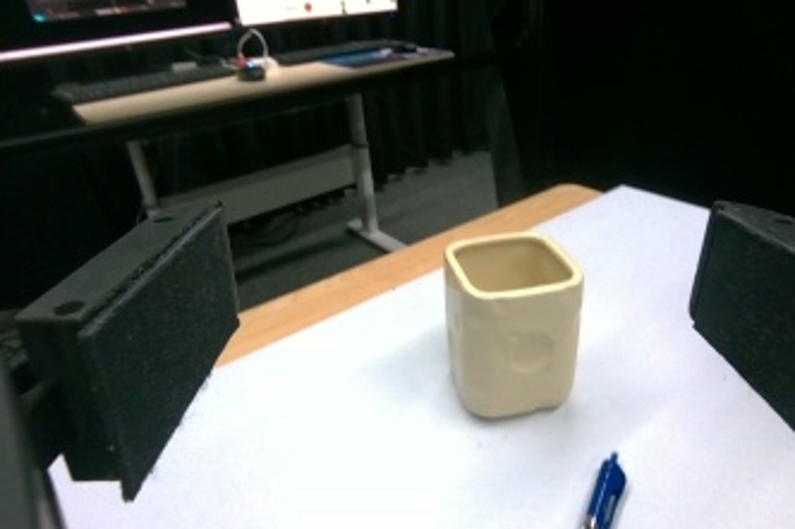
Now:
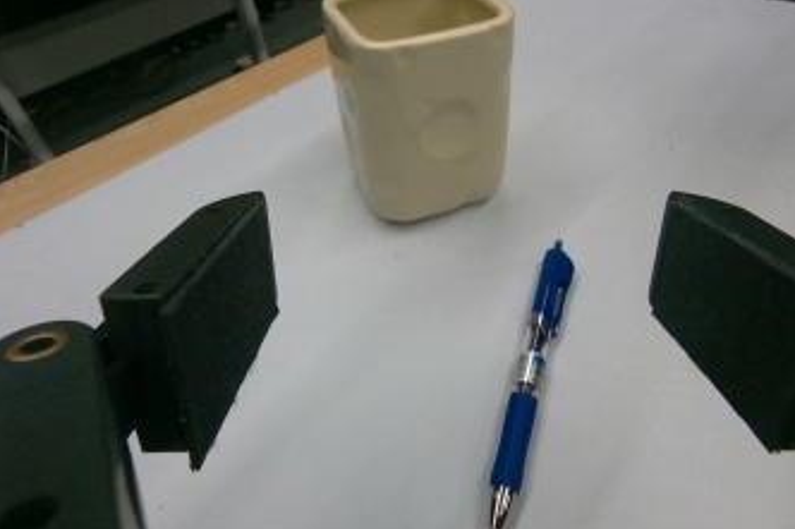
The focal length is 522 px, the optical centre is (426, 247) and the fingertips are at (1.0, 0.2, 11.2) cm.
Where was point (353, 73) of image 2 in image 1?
[462, 305]
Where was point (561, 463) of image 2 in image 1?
out of view
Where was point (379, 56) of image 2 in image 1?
[482, 302]
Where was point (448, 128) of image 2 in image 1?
[530, 352]
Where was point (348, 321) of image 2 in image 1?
[435, 498]
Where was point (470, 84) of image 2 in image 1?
[548, 324]
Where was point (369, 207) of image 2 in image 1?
[461, 400]
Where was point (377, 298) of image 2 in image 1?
[460, 481]
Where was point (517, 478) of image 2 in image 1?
out of view
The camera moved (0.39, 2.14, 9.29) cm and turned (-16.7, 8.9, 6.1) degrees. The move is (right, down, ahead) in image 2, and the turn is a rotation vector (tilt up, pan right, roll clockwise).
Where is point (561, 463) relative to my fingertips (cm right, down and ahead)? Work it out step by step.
In image 1: out of view, so can't triangulate
Depth ≈ 19.9 cm
Right of the camera = (x - centre x) × depth / focal length = (561 - 426) × 19.9 / 522 = 5.1 cm
Down from the camera = (y - centre y) × depth / focal length = (463 - 247) × 19.9 / 522 = 8.2 cm
Offset = (right, down, depth) - fingertips = (5.1, 8.2, 19.9) - (1.0, 0.2, 11.2) = (4.1, 8.0, 8.7) cm
Between the fingers? no
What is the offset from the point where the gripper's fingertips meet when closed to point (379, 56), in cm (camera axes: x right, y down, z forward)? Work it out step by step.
In image 1: (482, 302)
Lens distortion: small
With the camera's turn undone = (482, 302) rotated by (16.7, -8.9, -6.1) degrees = (398, 147)
Disparity in y = 147 - 56 = 91 px
Pixels from centre = 147 - 247 = -100 px
Depth = (focal length × move down - pixels from centre × move ahead) / disparity = (522 × 2.14 - (-100) × 9.29) / 91 = (1117.08 - (-929)) / 91 = 2046.08 / 91 = 22.5 cm
Right of the camera = (x - centre x) × depth / focal length = (379 - 426) × 22.5 / 522 = -2.0 cm
Down from the camera = (y - centre y) × depth / focal length = (56 - 247) × 22.5 / 522 = -8.2 cm
Offset = (right, down, depth) - fingertips = (-2.0, -8.2, 22.5) - (1.0, 0.2, 11.2) = (-3.0, -8.4, 11.3) cm
Between the fingers? no
